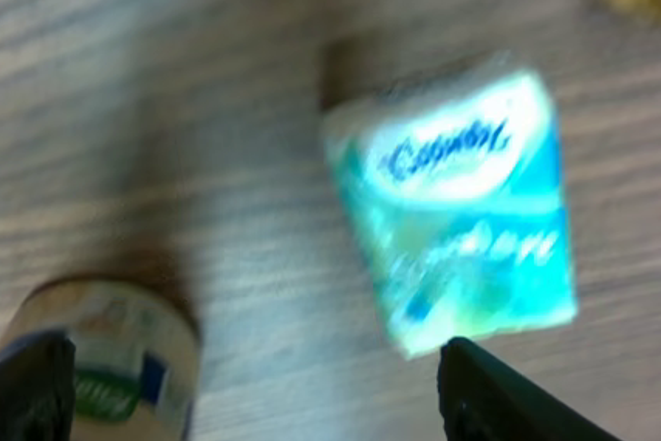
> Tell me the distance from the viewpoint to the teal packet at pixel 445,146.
11.6 cm.
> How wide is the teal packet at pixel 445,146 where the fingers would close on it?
5.1 cm.
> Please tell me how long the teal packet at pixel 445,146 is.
7.3 cm.
